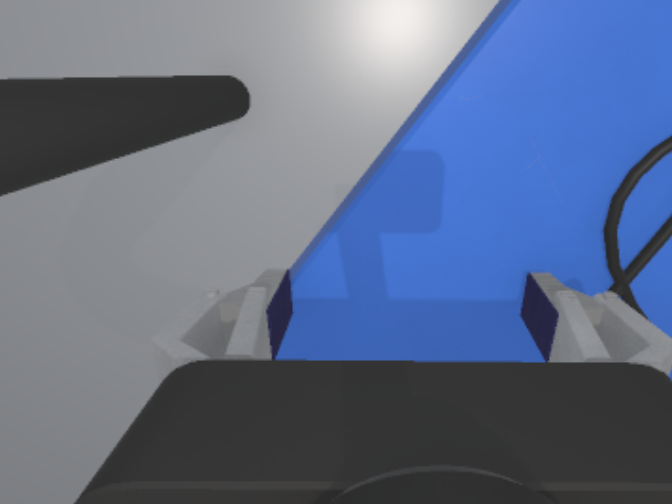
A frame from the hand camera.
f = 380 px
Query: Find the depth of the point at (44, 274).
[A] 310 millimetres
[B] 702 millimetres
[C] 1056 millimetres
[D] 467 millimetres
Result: [C]
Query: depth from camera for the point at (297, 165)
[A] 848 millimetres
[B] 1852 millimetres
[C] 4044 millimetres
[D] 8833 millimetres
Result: [A]
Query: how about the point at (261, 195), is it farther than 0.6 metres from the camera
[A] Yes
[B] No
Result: [A]
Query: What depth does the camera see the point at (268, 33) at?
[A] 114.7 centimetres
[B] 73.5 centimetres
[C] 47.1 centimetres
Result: [B]
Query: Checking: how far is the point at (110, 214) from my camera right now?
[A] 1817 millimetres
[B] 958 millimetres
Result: [B]
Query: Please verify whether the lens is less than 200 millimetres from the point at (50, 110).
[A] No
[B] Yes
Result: [A]
